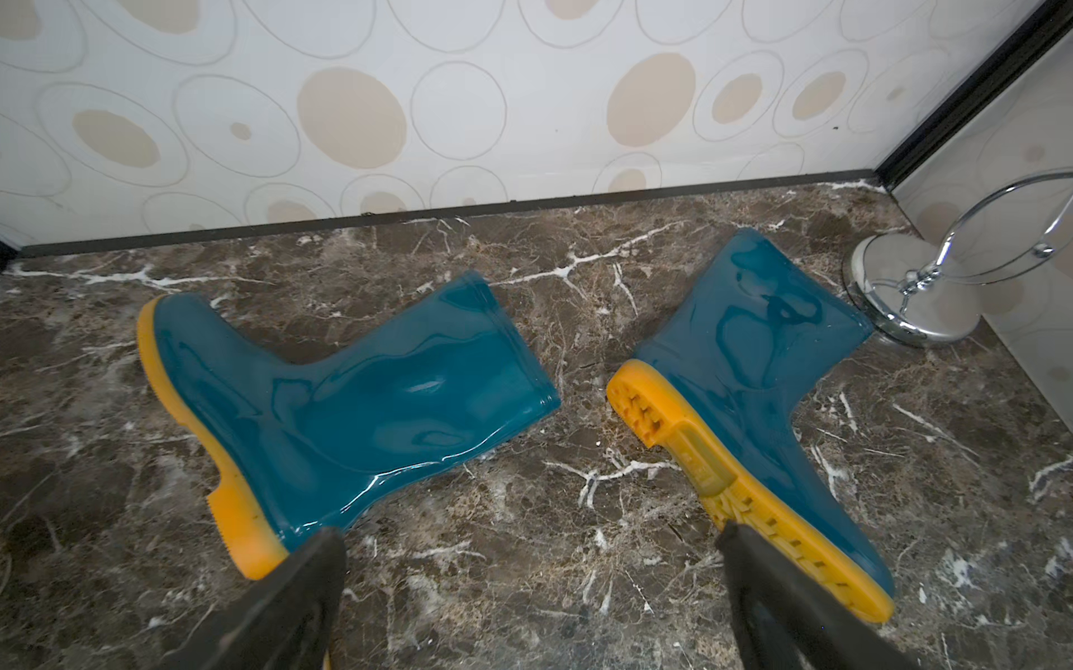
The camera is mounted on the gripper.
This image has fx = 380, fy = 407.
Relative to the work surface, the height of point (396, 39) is 167 mm.
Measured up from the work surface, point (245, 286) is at 0 mm.
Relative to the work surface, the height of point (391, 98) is 116 mm.
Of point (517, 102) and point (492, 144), point (492, 144) is lower.
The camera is 364 mm above the work surface.
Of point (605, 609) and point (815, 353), point (605, 609) is lower.
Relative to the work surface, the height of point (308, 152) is 65 mm.
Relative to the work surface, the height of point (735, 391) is 56 mm.
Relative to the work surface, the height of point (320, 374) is 47 mm.
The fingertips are 256 mm off the work surface.
